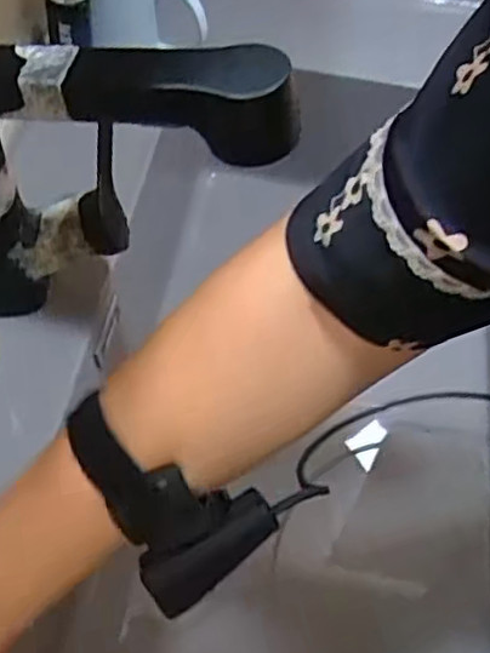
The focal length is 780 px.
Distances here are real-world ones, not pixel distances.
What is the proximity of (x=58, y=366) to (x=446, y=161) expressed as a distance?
1.092 feet

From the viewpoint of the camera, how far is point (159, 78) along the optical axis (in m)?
0.35

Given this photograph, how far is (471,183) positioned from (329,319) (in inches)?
3.27

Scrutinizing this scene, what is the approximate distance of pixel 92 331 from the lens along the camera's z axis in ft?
1.73

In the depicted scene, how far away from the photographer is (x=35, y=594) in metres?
0.34

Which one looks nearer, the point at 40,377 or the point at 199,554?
the point at 199,554

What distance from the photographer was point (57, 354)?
0.53 m

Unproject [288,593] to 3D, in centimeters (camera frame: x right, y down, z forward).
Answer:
(3.1, 19.6, 59.3)

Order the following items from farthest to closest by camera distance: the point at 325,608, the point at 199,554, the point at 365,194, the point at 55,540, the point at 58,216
the point at 325,608
the point at 58,216
the point at 199,554
the point at 55,540
the point at 365,194

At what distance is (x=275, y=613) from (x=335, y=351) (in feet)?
1.07

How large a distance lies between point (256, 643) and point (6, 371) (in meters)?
0.26

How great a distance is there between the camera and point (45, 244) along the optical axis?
1.583 ft

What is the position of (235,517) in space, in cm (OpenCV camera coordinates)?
(-0.5, 9.0, 37.7)

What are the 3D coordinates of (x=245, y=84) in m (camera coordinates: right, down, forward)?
(0.000, -0.108, 0.342)

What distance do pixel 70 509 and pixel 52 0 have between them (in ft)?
1.30

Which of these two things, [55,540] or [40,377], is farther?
[40,377]

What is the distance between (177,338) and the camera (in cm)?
32.9

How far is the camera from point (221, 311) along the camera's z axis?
12.80 inches

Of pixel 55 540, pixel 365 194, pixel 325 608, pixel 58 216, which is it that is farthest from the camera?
pixel 325 608

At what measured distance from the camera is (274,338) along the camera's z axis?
0.33m

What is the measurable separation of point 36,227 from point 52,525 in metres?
0.21

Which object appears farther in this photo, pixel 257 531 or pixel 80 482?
pixel 257 531

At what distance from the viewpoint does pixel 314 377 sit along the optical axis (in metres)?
0.33
